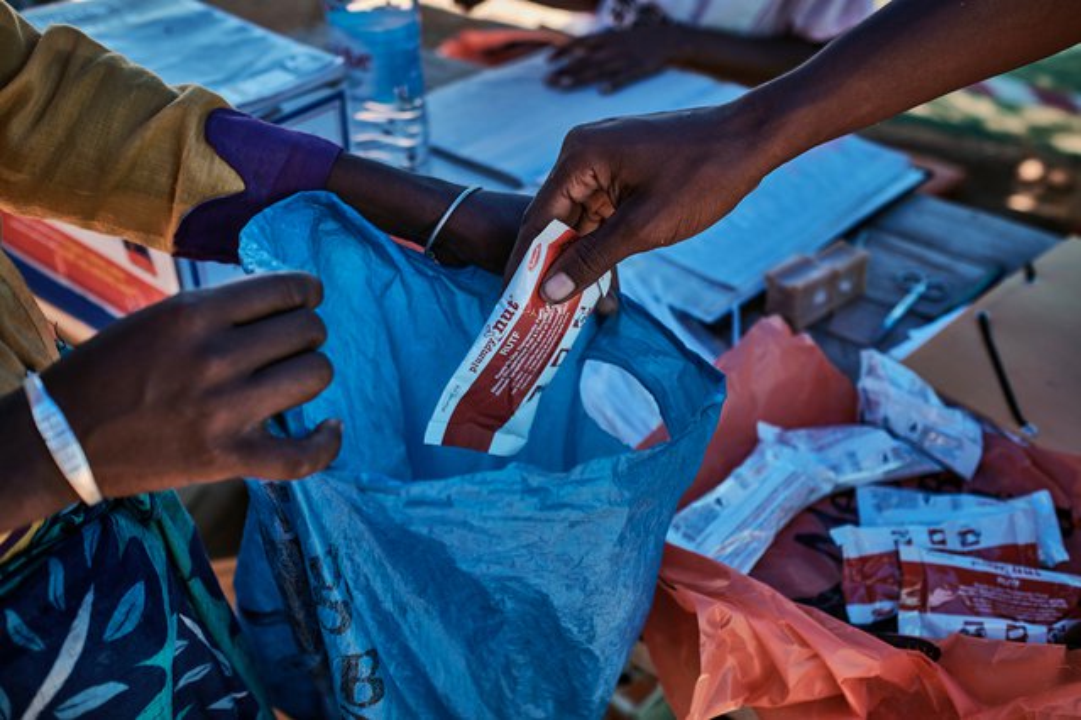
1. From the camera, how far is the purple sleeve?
about 0.951m
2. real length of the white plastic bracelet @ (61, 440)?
about 0.065m
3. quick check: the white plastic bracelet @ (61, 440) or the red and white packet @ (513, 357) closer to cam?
the white plastic bracelet
